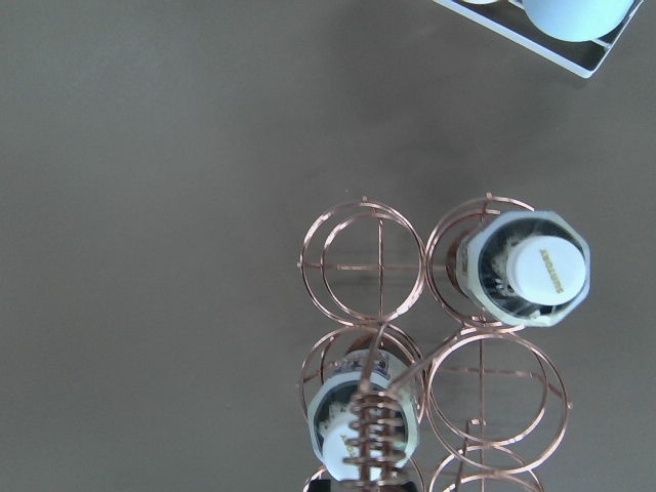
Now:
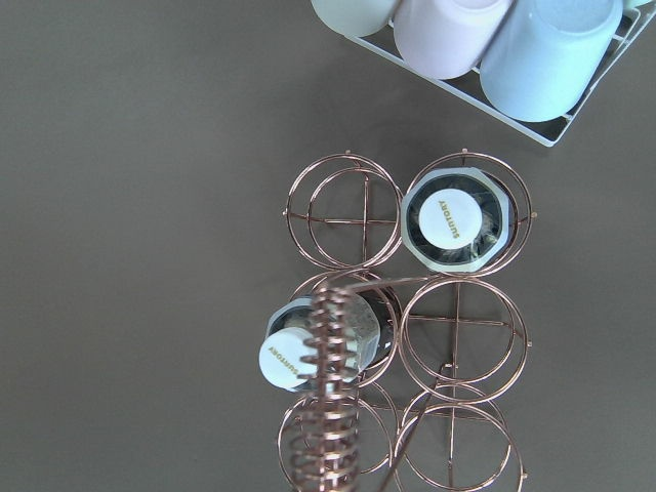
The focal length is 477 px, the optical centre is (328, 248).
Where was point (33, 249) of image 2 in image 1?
[79, 171]
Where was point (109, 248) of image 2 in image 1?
[157, 167]
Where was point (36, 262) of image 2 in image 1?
[83, 184]
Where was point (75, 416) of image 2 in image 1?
[126, 334]
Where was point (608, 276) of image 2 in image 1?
out of view
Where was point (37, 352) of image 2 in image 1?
[87, 272]
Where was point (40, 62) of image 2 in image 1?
out of view
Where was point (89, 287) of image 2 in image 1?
[138, 207]
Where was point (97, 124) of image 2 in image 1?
[142, 41]
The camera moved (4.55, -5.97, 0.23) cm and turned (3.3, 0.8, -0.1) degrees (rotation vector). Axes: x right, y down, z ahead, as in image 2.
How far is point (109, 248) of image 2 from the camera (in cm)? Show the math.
Same point in image 1: (157, 167)
Lens distortion: small
Corrected for the turn = (157, 167) rotated by (-3.3, -0.8, 0.1) degrees = (151, 194)
Shift in y = 194 - 248 = -54 px
Pixels from centre = 194 - 248 = -54 px
Depth = (focal length × move down - pixels from centre × move ahead) / shift = (477 × (-5.97) - (-54) × 0.23) / (-54) = (-2847.69 - (-12.42)) / (-54) = -2835.27 / (-54) = 52.5 cm
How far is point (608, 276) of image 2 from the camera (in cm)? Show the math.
Same point in image 1: out of view, so can't triangulate
Depth by eye ≈ 41.8 cm
